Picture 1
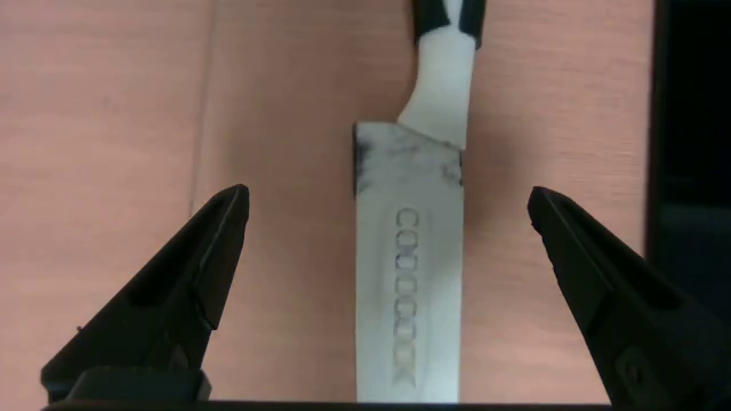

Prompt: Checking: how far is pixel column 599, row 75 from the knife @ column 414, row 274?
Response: ~11.7 centimeters.

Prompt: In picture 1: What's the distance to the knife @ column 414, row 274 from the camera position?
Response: ~14.5 centimeters.

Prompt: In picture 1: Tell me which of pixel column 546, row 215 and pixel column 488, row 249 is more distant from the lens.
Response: Pixel column 488, row 249.

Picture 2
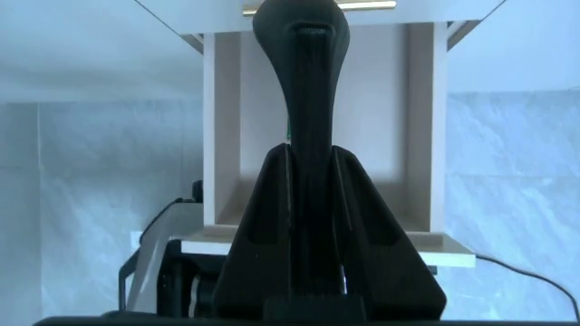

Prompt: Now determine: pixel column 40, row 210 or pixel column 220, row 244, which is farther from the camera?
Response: Pixel column 40, row 210.

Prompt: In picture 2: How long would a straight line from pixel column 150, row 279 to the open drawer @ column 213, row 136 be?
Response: ~48.7 centimeters.

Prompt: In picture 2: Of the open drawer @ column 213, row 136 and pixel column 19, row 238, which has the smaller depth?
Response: The open drawer @ column 213, row 136.

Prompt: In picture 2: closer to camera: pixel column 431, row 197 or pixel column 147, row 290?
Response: Pixel column 431, row 197.

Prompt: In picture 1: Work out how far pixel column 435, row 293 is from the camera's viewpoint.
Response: ~14.4 centimeters.

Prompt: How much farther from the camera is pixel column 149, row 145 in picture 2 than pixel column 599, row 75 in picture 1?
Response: 88.8 centimeters.

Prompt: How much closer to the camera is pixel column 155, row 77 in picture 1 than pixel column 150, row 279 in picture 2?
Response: 56.9 centimeters.

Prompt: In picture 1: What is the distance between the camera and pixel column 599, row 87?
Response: ~16.0 centimeters.

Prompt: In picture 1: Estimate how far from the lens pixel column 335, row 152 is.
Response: ~15.9 centimeters.

